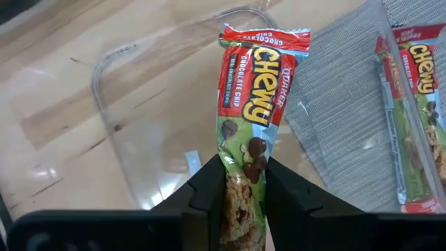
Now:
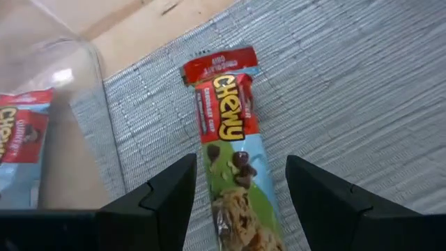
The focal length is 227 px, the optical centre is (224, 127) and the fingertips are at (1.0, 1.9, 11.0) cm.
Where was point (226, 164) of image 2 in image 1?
[422, 110]
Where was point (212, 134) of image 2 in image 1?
[412, 89]
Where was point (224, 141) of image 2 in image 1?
[421, 94]
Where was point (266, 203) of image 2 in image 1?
out of view
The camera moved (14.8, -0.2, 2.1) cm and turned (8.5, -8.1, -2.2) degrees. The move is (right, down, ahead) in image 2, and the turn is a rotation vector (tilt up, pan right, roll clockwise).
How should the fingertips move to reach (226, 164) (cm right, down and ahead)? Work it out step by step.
In image 1: (422, 110)
Lens distortion: small
Corrected for the turn = (422, 110) rotated by (-8.5, 8.1, 2.2) degrees = (487, 153)
Shift in x = 487 - 226 = 261 px
Pixels from centre = 487 - 224 = 263 px
Depth = (focal length * move right - pixels from centre * move ahead) / shift = (227 * 14.8 - 263 * 2.1) / 261 = (3359.6 - 552.3) / 261 = 2807.3 / 261 = 10.8 cm
Right of the camera = (x - centre x) * depth / focal length = (226 - 224) * 10.8 / 227 = 0.1 cm
Down from the camera = (y - centre y) * depth / focal length = (164 - 127) * 10.8 / 227 = 1.8 cm
Offset = (right, down, depth) - fingertips = (0.1, 1.8, 10.8) - (1.0, 1.9, 11.0) = (-0.9, -0.1, -0.2) cm
Between the fingers? yes
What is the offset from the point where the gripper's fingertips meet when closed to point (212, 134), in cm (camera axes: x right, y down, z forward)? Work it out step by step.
In image 1: (412, 89)
Lens distortion: small
Corrected for the turn = (412, 89) rotated by (-8.5, 8.1, 2.2) degrees = (472, 129)
Shift in x = 472 - 212 = 260 px
Pixels from centre = 472 - 224 = 248 px
Depth = (focal length * move right - pixels from centre * move ahead) / shift = (227 * 14.8 - 248 * 2.1) / 260 = (3359.6 - 520.8) / 260 = 2838.8 / 260 = 10.9 cm
Right of the camera = (x - centre x) * depth / focal length = (212 - 224) * 10.9 / 227 = -0.6 cm
Down from the camera = (y - centre y) * depth / focal length = (134 - 127) * 10.9 / 227 = 0.3 cm
Offset = (right, down, depth) - fingertips = (-0.6, 0.3, 10.9) - (1.0, 1.9, 11.0) = (-1.6, -1.6, -0.1) cm
Between the fingers? maybe
